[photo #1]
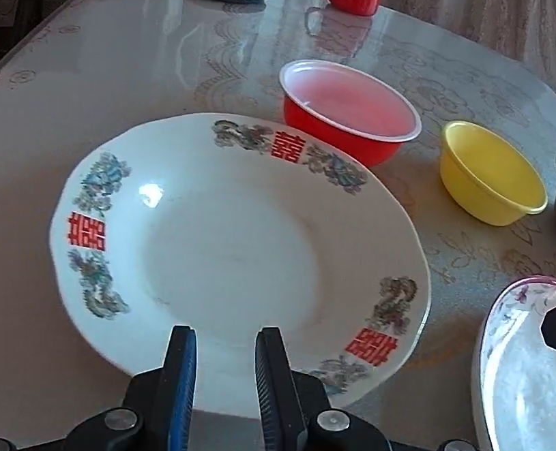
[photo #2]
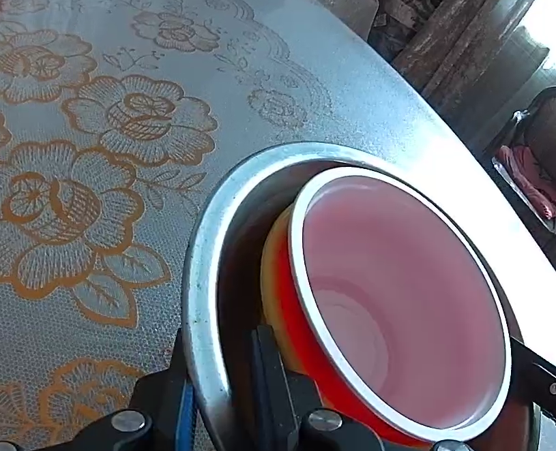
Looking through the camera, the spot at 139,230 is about 9.1in away.
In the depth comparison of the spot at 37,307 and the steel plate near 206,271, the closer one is the steel plate near 206,271.
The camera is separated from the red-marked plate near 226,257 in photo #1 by 9.1in.
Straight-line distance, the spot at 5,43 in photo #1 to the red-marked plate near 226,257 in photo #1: 84.7in.
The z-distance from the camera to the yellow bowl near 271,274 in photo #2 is 5.0in.
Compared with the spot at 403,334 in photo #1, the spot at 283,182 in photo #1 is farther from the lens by 3.1in.
